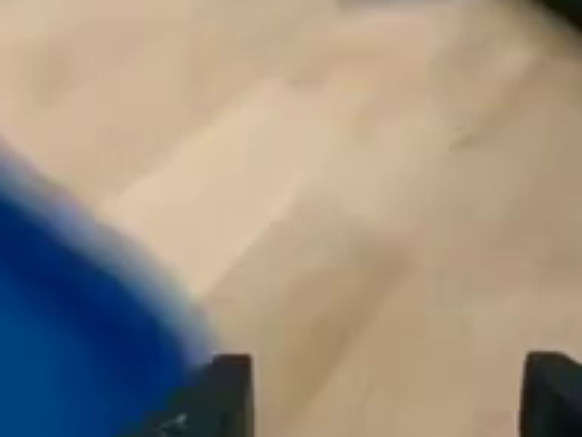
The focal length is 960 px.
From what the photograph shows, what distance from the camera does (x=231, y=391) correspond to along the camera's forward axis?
0.094 metres

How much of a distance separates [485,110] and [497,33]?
0.089 metres

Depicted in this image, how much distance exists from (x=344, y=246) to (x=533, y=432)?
0.851 feet

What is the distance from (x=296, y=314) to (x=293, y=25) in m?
0.185

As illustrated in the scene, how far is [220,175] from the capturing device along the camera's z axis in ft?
1.173

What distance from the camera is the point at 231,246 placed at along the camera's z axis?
0.332m

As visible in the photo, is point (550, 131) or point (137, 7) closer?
point (137, 7)

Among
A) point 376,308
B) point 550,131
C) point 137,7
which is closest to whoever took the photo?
point 376,308

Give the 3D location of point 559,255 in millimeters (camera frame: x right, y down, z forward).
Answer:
(117, 16, 417)

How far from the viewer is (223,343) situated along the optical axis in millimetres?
299

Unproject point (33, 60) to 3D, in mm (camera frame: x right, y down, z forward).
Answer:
(-96, -59, 359)

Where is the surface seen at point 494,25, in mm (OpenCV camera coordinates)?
(119, -112, 559)

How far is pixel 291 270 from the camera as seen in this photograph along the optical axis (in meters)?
0.336

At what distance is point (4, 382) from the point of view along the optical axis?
0.255 m

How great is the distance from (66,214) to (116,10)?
0.150m

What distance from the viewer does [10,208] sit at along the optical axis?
277 millimetres

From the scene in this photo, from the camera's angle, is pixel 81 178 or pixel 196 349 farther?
pixel 81 178

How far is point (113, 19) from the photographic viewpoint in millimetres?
401

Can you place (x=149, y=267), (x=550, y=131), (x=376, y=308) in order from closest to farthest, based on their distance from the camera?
(x=149, y=267) → (x=376, y=308) → (x=550, y=131)

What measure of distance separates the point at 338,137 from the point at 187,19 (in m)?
0.085

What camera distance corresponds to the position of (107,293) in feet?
0.893

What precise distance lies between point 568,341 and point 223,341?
15.1 centimetres

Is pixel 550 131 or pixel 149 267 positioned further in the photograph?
pixel 550 131
